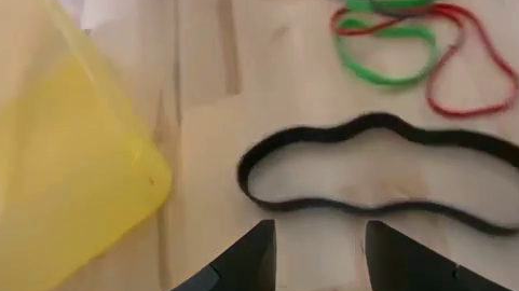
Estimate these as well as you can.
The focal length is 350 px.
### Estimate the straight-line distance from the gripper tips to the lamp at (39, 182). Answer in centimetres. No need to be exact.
about 21 cm

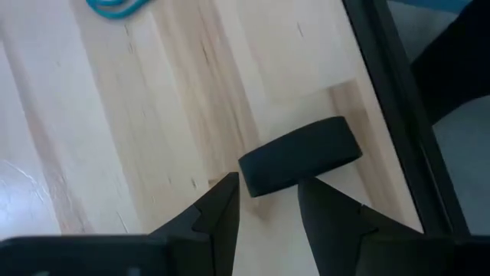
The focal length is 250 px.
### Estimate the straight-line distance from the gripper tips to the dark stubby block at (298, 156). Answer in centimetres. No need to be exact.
about 2 cm

